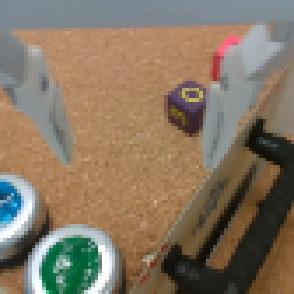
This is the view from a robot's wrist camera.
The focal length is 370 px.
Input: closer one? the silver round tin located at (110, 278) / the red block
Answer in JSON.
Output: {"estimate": "silver round tin"}
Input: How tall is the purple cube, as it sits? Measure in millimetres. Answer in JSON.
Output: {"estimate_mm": 37}
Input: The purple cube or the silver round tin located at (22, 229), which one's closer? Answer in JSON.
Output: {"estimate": "silver round tin"}
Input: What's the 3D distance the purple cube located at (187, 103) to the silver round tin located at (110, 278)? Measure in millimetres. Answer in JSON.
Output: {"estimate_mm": 174}
